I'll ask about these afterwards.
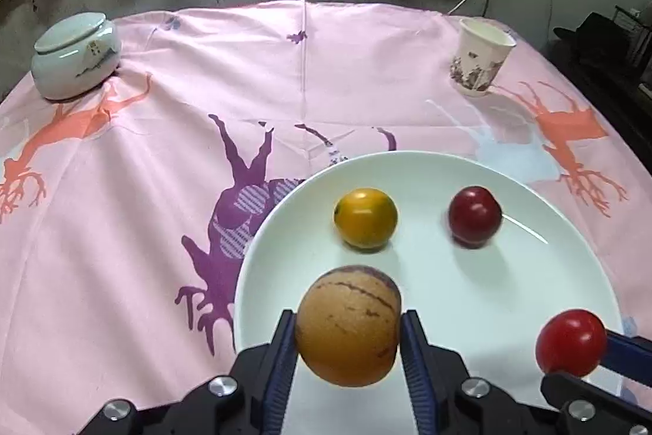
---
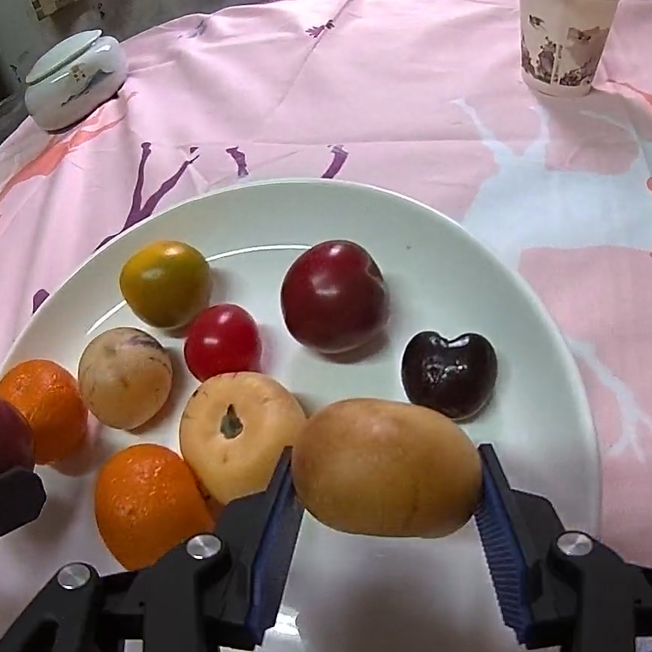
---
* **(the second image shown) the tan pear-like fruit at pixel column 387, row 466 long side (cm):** 4.2
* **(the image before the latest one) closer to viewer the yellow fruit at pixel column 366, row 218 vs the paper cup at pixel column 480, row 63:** yellow fruit
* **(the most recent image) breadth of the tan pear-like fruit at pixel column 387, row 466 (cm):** 3.0
